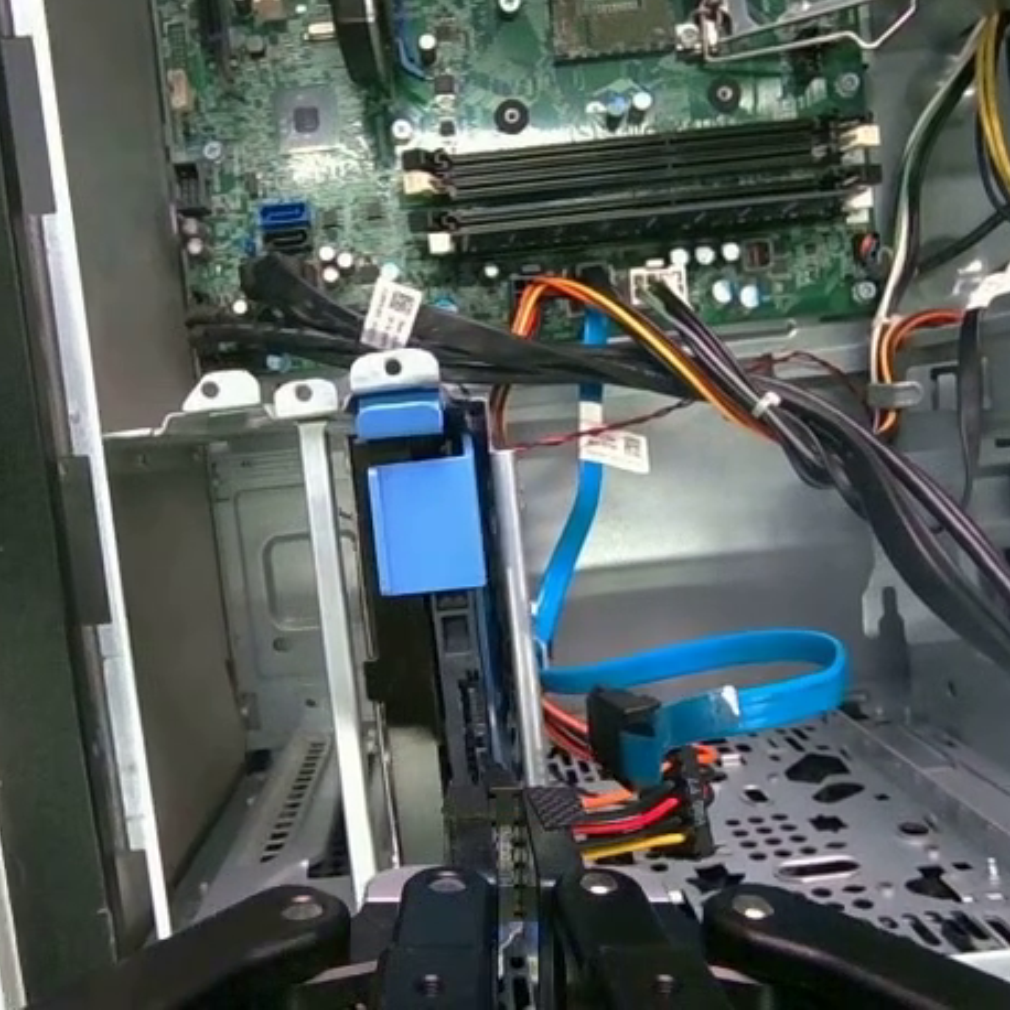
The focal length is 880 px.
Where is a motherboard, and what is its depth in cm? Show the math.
Position in the image: (473, 122)
Opposite edges: (168, 137), (872, 137)
Span in the image = 872 - 168 = 704 px
True span ≈ 24.2 cm
Depth = focal length × true span / span in the image = 880 × 24.2 / 704 = 30.2 cm
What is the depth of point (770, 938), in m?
0.10
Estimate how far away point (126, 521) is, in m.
0.23
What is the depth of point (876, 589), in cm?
27.8
